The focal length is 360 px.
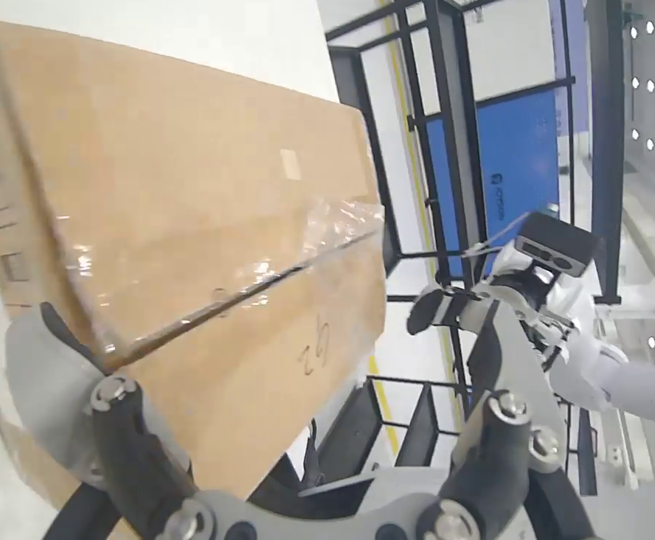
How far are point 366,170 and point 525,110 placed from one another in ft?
9.329

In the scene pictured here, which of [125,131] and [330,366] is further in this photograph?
[330,366]

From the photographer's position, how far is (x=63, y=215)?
115mm

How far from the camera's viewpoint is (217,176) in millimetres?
180

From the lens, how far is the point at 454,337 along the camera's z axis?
327.4cm

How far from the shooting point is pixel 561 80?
242.8cm

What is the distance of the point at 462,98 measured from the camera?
1061mm

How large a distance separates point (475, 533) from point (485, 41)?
3.152 metres

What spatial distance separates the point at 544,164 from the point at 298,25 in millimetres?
2741

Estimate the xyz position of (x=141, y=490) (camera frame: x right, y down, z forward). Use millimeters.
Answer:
(-35, 42, 63)

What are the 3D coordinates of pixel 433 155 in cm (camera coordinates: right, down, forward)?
(87.0, -94.5, 296.5)

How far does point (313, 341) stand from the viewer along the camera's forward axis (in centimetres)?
25.7

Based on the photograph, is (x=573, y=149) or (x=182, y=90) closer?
(x=182, y=90)

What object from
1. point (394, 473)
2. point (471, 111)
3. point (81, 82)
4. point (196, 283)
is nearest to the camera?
point (81, 82)

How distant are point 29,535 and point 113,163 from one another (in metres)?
0.274

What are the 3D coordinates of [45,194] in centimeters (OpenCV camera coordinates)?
(-9.3, -2.5, 11.2)

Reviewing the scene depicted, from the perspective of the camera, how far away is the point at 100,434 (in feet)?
0.230

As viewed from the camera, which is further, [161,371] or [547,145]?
[547,145]

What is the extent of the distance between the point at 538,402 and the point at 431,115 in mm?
3122

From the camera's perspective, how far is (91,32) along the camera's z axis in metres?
0.285

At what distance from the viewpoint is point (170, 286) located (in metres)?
0.149

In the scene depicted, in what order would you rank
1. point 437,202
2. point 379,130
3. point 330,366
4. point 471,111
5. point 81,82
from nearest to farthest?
point 81,82 < point 330,366 < point 471,111 < point 379,130 < point 437,202

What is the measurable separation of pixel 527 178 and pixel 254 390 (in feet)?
10.275
